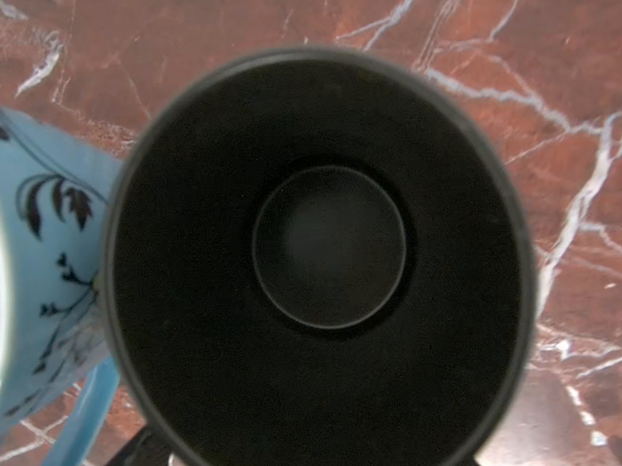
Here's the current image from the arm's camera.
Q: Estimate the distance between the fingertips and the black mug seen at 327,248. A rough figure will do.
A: Looks like 8 centimetres.
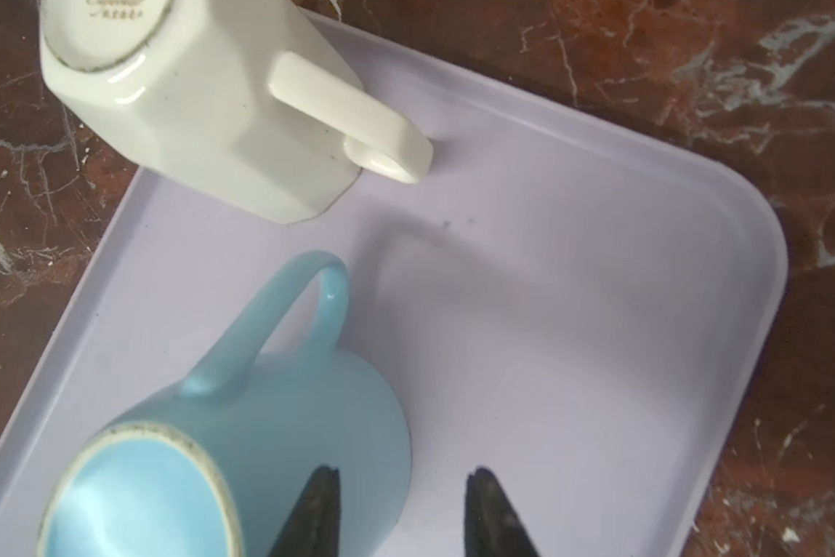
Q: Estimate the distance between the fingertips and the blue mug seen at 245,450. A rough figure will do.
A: Looks like 4 centimetres.
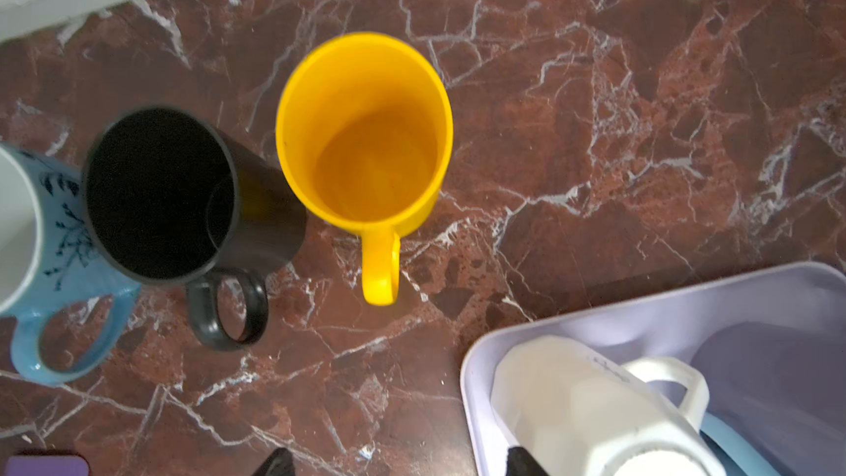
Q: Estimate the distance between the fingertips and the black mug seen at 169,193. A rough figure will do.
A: Looks like 21 centimetres.
